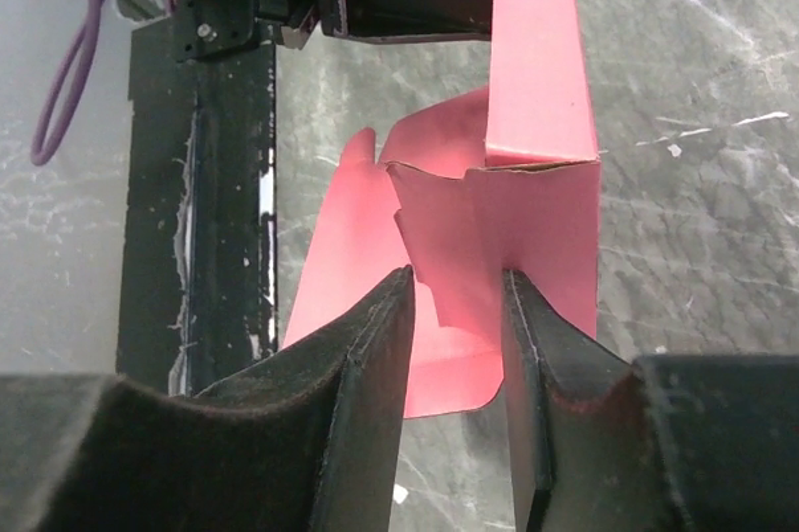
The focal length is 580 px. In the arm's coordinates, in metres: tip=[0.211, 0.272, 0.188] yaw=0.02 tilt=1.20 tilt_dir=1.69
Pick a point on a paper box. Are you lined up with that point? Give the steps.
Paper box: at (471, 204)
Where the gripper would land, going straight down: (474, 295)
Error right in the picture ~ 0.007 m
Error up in the picture ~ 0.017 m
Picture right, in the arm's axes = (cos(yaw), sin(yaw)) = (cos(0.02), sin(0.02)) = (1.000, 0.020)
Picture up, in the arm's axes = (-sin(yaw), cos(yaw)) = (-0.020, 1.000)
Move = error right * picture right + error up * picture up = 0.007 * (1.000, 0.020) + 0.017 * (-0.020, 1.000) = (0.007, 0.017) m
New position = tip + move = (0.211, 0.272) + (0.007, 0.017) = (0.218, 0.289) m
Length of the move = sqrt(0.007**2 + 0.017**2) = 0.018 m
Lined up (within 0.02 m)? 0.018 < 0.02, so yes
